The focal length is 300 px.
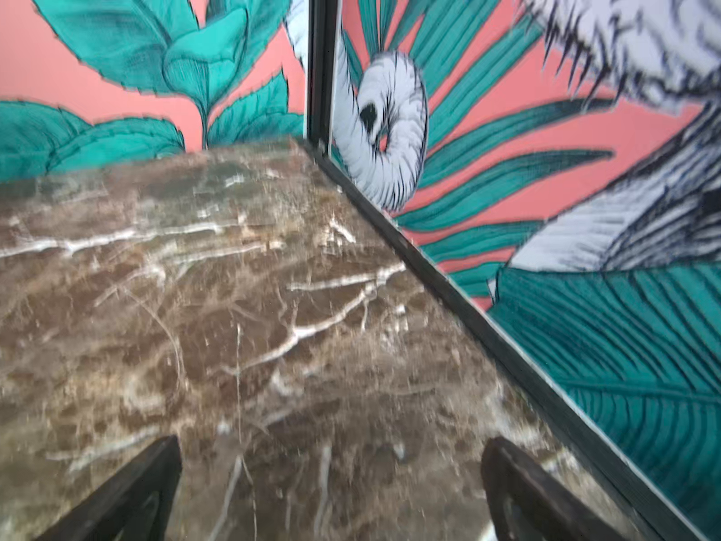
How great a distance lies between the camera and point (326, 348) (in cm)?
23.0

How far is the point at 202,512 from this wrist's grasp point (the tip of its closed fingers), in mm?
117

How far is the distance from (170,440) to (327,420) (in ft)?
0.408

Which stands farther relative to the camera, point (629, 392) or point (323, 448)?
point (629, 392)

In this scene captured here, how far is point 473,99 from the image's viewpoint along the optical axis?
0.286 meters

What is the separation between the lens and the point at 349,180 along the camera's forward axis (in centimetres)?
49.8

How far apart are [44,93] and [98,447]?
391 mm

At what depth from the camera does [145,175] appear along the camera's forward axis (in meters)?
0.348

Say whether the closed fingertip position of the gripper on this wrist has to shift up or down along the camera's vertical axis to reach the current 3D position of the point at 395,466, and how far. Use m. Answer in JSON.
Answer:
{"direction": "down", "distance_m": 0.058}

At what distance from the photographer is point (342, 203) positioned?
1.190 ft

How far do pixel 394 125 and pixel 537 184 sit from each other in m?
0.189

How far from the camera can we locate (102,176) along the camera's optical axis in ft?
1.097

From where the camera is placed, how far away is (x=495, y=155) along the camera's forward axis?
0.927ft

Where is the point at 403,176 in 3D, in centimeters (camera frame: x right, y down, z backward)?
(5.0, -11.0, -39.3)

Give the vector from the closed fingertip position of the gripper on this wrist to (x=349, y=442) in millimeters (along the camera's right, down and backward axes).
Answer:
(3, 48, -96)

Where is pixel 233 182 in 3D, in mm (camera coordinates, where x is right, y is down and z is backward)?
(-159, -100, -362)

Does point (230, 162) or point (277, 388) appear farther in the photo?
point (230, 162)

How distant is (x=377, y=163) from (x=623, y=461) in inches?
14.84

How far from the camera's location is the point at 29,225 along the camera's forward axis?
0.267 metres

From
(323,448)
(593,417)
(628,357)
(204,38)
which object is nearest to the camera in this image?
(323,448)

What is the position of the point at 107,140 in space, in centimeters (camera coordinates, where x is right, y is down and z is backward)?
(-33.9, -16.2, -37.4)

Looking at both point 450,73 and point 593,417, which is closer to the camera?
point 593,417

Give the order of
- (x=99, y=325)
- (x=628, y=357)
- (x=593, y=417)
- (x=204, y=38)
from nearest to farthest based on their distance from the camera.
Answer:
(x=99, y=325)
(x=628, y=357)
(x=593, y=417)
(x=204, y=38)

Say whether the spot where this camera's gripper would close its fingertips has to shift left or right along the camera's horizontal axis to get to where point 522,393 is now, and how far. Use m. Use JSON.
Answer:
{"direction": "right", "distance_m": 0.126}

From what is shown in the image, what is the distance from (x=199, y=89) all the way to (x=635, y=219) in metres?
0.482

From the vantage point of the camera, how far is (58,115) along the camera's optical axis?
1.096 feet

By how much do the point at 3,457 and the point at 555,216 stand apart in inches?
15.52
